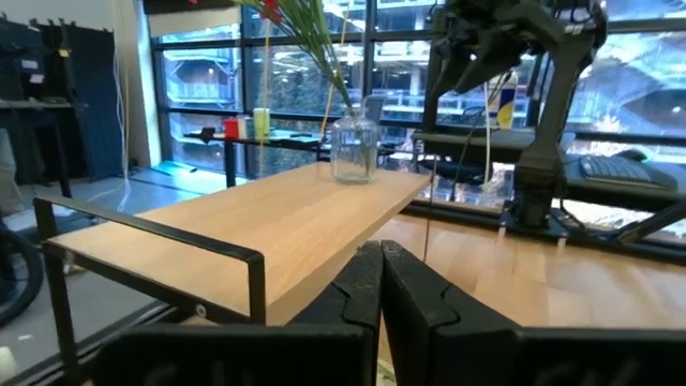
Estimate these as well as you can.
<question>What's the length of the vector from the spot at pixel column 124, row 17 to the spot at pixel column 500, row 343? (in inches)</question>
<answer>approximately 177.4 in</answer>
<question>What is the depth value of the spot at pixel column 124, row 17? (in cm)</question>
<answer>approximately 348.1 cm</answer>
